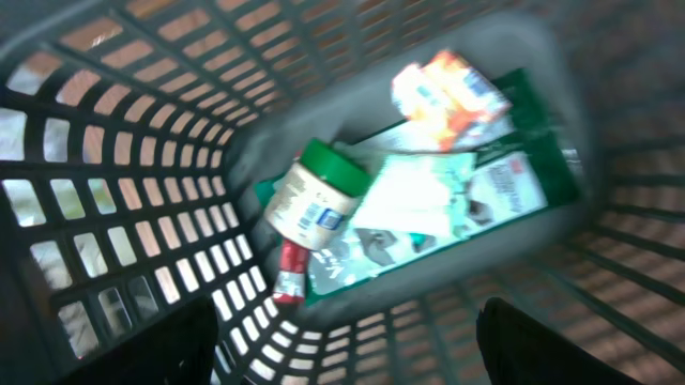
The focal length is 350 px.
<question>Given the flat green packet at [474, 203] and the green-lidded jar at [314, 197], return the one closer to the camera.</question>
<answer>The green-lidded jar, by the look of it.</answer>
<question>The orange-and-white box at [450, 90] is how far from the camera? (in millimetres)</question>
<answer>Maybe 295 millimetres.</answer>
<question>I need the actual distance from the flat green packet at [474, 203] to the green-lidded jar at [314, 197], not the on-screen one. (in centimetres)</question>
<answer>roughly 16.4 centimetres</answer>
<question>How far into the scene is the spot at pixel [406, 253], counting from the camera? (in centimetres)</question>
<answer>Close to 34.7 centimetres.</answer>
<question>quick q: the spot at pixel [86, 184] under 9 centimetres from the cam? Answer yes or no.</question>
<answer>No.</answer>
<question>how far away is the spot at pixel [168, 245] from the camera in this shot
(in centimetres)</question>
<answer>Depth: 26.0 centimetres.</answer>
